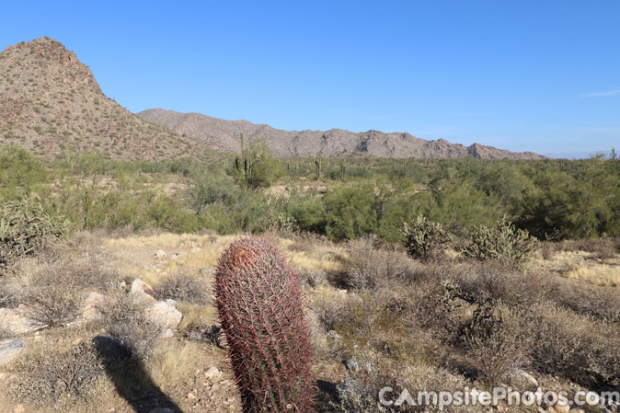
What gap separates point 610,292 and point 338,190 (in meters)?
8.08

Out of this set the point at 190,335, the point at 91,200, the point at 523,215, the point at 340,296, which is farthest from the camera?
the point at 523,215

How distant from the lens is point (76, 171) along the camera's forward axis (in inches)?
706

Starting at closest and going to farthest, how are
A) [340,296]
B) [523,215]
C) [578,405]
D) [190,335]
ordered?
[578,405] → [190,335] → [340,296] → [523,215]

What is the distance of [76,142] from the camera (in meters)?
34.9

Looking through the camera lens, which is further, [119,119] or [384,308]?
[119,119]

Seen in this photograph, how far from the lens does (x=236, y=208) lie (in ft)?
50.5

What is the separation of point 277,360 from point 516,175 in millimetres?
24572

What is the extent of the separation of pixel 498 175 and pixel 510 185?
57.6 inches

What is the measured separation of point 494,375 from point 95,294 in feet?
18.8

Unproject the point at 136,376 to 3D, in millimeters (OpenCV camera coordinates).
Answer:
(-1939, 1906, 3726)

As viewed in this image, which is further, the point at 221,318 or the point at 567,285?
the point at 567,285

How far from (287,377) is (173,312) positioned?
3837 millimetres

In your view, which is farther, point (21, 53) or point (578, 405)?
point (21, 53)

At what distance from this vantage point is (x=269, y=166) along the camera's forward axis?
25.2 m

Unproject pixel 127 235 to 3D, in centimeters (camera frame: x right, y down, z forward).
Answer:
(-617, 97, 1134)

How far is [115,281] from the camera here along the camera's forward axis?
6.15 metres

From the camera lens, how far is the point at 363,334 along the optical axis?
4525mm

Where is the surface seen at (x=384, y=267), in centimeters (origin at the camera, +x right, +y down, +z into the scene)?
(159, 131, 717)

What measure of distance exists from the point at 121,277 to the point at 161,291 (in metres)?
1.05

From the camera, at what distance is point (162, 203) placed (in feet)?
44.3

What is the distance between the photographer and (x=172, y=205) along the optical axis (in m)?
14.4

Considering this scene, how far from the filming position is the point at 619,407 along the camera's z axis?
330 centimetres
